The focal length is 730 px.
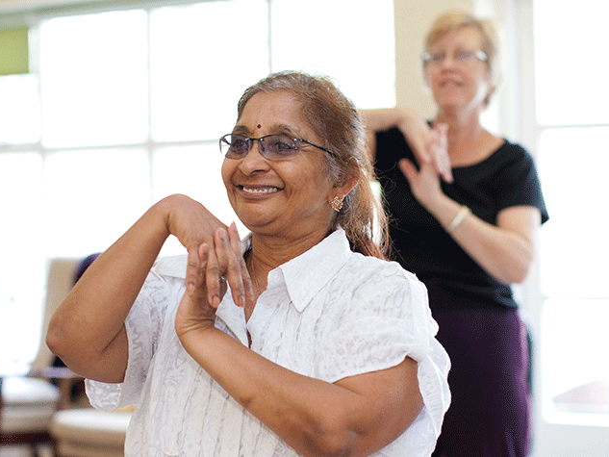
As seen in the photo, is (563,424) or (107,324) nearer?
(107,324)

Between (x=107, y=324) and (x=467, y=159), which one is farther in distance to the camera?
(x=467, y=159)

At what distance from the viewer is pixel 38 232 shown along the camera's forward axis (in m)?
4.63

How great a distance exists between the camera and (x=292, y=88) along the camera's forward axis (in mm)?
1221

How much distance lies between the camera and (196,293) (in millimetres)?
1083

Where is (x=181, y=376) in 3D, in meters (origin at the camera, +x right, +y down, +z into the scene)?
(-0.20, 0.24, 1.19)

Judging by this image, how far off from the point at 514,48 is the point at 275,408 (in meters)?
2.88

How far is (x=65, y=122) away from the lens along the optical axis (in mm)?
4539

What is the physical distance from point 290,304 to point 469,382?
2.56ft

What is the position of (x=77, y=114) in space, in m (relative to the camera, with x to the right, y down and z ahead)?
(-1.38, -0.69, 4.51)

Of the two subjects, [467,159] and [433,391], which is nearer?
[433,391]

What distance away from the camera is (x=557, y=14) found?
3390 mm

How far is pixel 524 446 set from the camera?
1.82 meters

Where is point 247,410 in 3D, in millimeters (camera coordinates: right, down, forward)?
(-78, 251, 1018)

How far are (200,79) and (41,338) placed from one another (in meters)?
1.66

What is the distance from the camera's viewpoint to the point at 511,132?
3.39m

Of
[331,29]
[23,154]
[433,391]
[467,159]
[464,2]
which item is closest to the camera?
[433,391]

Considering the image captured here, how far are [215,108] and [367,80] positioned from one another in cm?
94

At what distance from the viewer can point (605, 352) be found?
3.31 meters

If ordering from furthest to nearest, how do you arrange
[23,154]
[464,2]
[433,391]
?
[23,154]
[464,2]
[433,391]

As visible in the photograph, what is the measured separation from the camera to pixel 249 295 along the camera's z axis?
1111 mm

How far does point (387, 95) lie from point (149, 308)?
106 inches

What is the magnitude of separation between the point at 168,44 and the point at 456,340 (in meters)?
3.03
